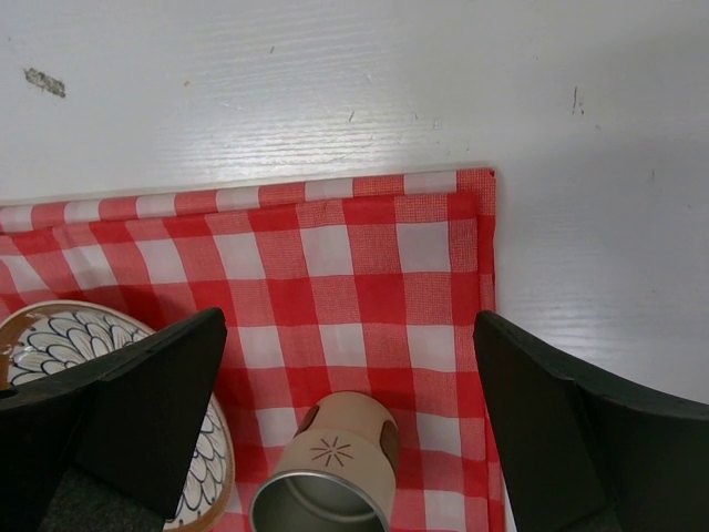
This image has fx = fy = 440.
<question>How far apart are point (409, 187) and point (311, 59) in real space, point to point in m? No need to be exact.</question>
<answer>0.09 m</answer>
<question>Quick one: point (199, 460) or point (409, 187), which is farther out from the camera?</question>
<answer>point (199, 460)</answer>
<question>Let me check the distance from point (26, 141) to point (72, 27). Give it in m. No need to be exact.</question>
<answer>0.09 m</answer>
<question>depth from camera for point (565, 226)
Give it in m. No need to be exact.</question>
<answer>0.24 m</answer>
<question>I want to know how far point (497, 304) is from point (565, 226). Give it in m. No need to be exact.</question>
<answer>0.06 m</answer>
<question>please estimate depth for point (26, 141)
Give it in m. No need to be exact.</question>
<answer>0.29 m</answer>
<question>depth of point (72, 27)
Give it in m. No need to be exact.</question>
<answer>0.26 m</answer>
